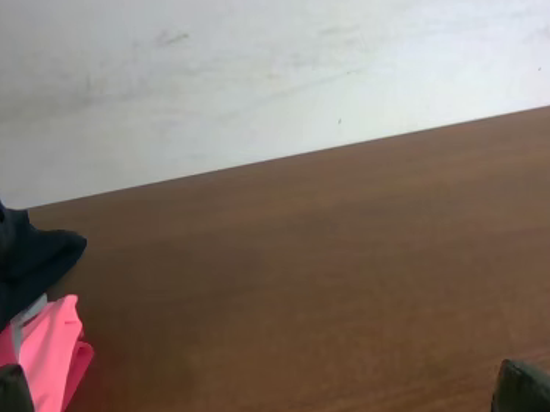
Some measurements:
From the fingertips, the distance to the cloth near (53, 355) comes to 277 mm.
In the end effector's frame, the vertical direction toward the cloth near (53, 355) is down.
